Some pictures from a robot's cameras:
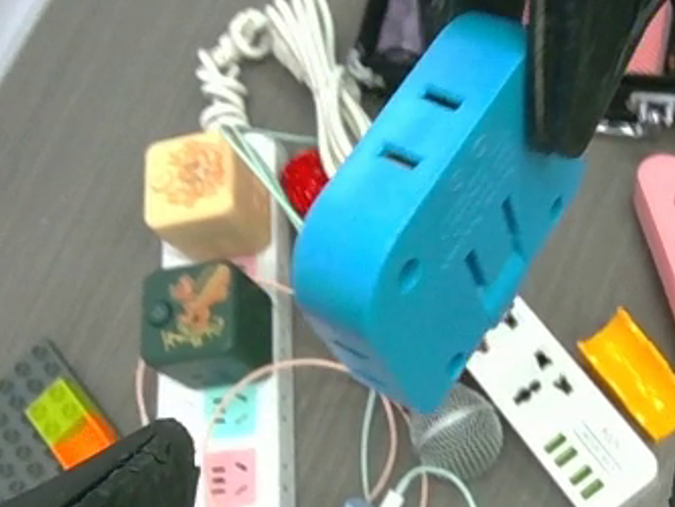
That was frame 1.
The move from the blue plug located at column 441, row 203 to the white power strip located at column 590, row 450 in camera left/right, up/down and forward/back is 0.076 m to the right, 0.080 m down and 0.326 m forward.
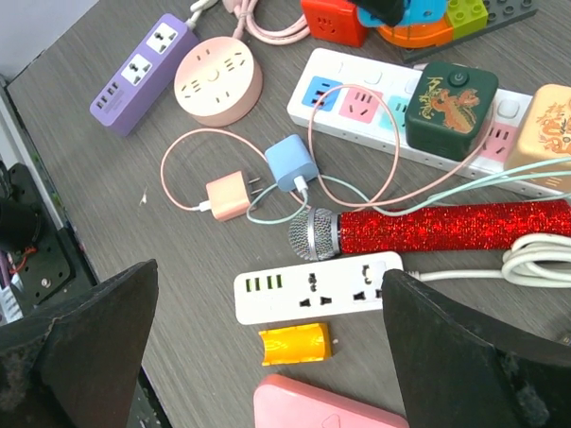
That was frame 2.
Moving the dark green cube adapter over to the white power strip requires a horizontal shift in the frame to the left.
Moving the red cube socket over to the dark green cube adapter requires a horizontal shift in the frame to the right.
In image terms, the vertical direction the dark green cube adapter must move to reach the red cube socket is up.
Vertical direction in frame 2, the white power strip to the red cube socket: up.
